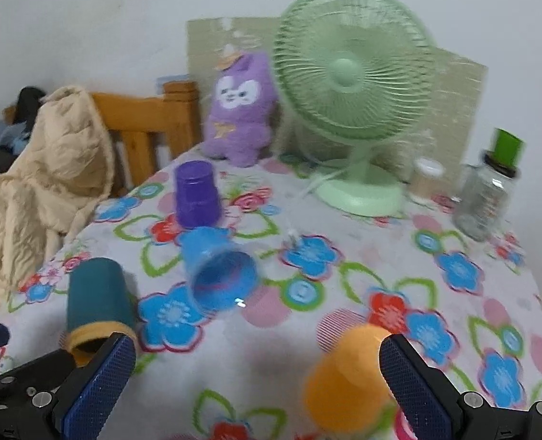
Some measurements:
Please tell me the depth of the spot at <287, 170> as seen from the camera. 54.9 centimeters or so.
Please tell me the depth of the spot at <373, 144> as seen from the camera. 37.6 centimeters or so.
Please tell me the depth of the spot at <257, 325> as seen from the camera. 27.5 centimeters or so.
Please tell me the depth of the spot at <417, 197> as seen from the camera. 49.2 centimeters or so.
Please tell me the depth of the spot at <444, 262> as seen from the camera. 36.7 centimeters or so.
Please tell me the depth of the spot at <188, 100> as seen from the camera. 57.5 centimeters or so.
